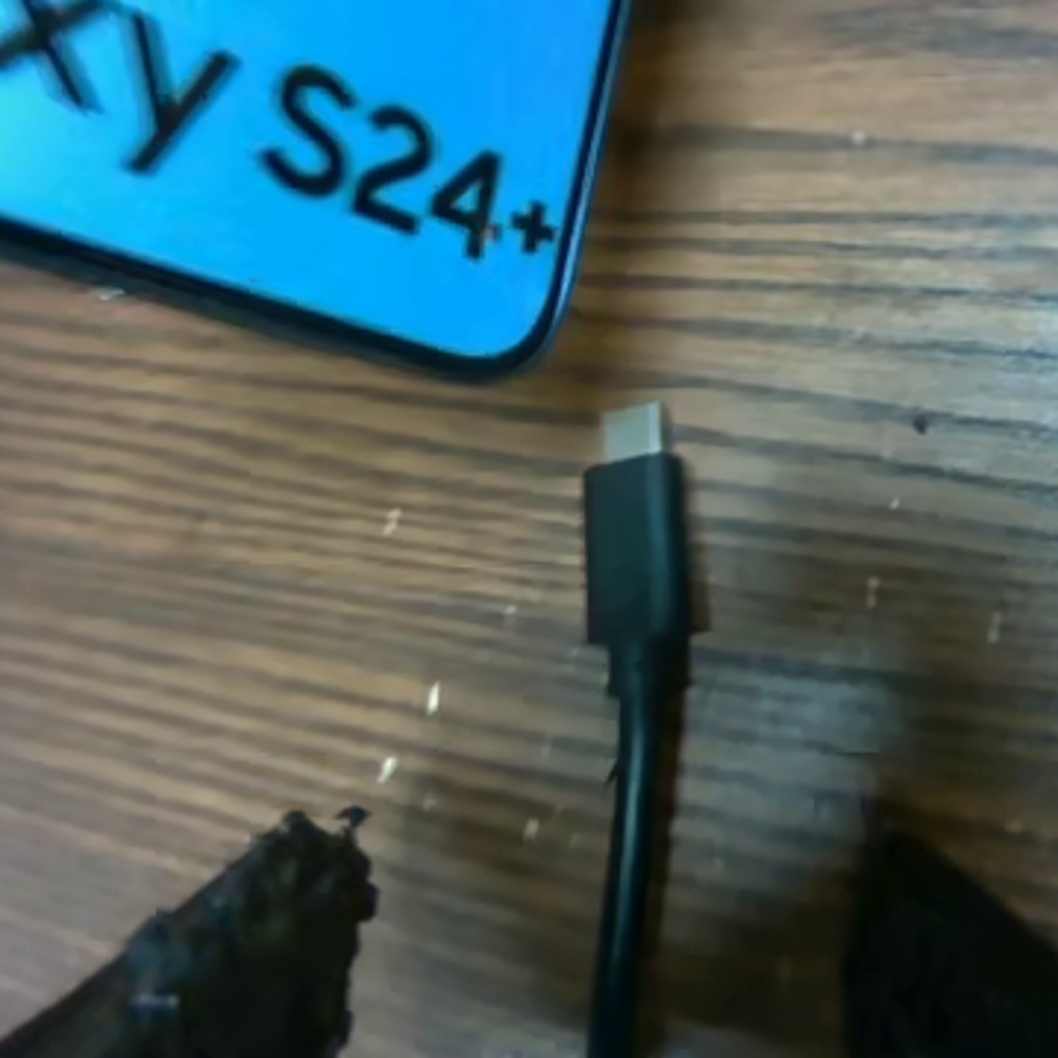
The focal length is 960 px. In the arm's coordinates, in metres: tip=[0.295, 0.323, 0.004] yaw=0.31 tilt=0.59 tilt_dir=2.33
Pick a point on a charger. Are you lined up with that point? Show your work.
Charger: pixel (627, 747)
Spot straight below the gripper: (644, 850)
Gap right in the image ≈ -0.002 m
Gap up in the image ≈ 0.011 m
Image right, in the arm's axes = (cos(yaw), sin(yaw)) = (cos(0.31), sin(0.31)) = (0.952, 0.305)
Image up, in the arm's axes = (-sin(yaw), cos(yaw)) = (-0.305, 0.952)
Move = gap right × image right + gap up × image up = -0.002 × (0.952, 0.305) + 0.011 × (-0.305, 0.952) = (-0.005, 0.010) m
Target = tip + move = (0.295, 0.323) + (-0.005, 0.010) = (0.290, 0.333) m
Length of the move = √((-0.005)² + 0.010²) = 0.011 m
Lined up (within 0.02 m)? 0.011 < 0.02, so yes
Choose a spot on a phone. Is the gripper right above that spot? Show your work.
Phone: pixel (130, 121)
Spot straight below the gripper: (644, 850)
Gap right in the image ≈ -0.018 m
Gap up in the image ≈ 0.056 m
Image right, in the arm's axes = (cos(yaw), sin(yaw)) = (cos(0.31), sin(0.31)) = (0.952, 0.305)
Image up, in the arm's axes = (-sin(yaw), cos(yaw)) = (-0.305, 0.952)
Move = gap right × image right + gap up × image up = -0.018 × (0.952, 0.305) + 0.056 × (-0.305, 0.952) = (-0.034, 0.048) m
Target = tip + move = (0.295, 0.323) + (-0.034, 0.048) = (0.261, 0.371) m
Length of the move = √((-0.034)² + 0.048²) = 0.059 m
Lined up (within 0.02 m)? 0.059 ≥ 0.02, so no
